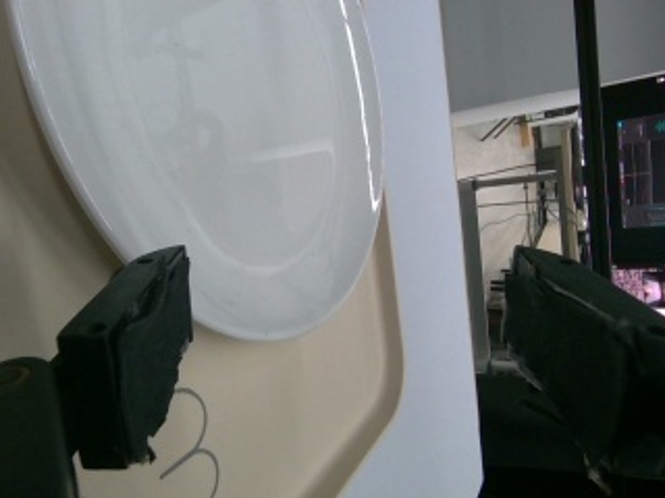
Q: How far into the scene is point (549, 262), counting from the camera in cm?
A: 9.3
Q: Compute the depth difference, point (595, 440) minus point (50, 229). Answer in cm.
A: -4.0
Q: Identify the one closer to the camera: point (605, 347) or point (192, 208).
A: point (605, 347)
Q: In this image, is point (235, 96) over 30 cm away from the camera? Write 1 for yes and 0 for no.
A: 0
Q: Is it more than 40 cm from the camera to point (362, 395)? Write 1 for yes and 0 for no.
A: 0
